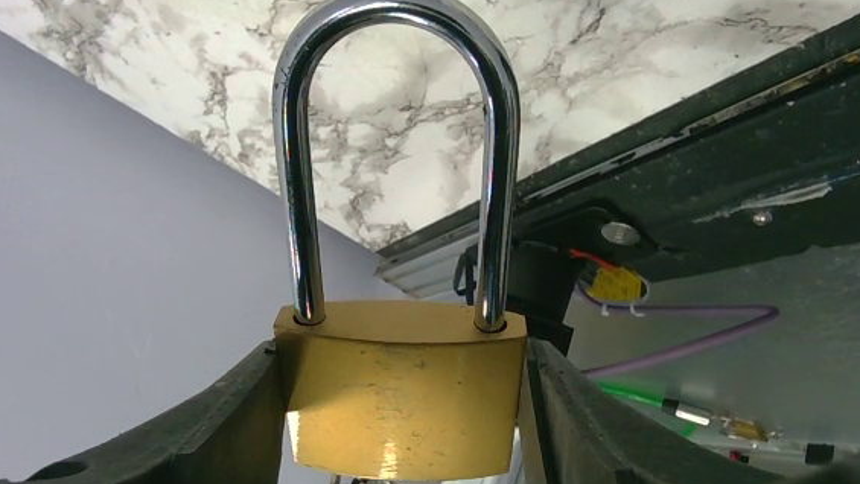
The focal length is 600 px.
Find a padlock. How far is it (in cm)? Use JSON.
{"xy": [401, 387], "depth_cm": 13.5}
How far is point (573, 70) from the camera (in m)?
0.338
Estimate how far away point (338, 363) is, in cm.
13.4
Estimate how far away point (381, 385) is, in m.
0.135
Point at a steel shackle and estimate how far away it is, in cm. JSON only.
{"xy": [411, 5], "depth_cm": 10.7}
